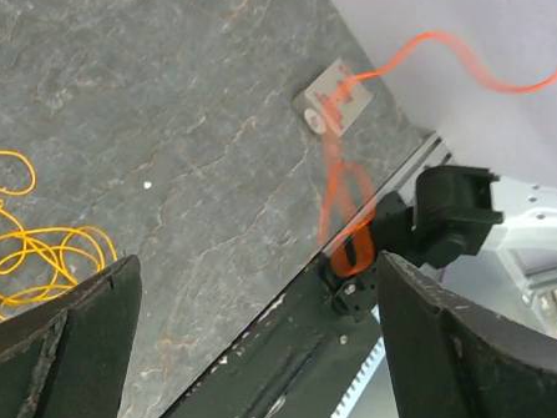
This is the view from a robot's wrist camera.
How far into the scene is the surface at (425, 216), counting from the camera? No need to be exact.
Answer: The surface at (425, 216) sits 465 mm from the camera.
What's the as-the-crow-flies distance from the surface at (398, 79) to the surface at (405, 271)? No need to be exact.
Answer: Measured point to point, the surface at (398, 79) and the surface at (405, 271) are 695 mm apart.
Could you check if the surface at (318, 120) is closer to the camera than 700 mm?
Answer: yes
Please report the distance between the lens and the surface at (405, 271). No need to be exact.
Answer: The depth of the surface at (405, 271) is 131 mm.
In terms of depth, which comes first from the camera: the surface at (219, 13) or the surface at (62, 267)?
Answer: Between the surface at (62, 267) and the surface at (219, 13), the nearer to the camera turns out to be the surface at (62, 267).
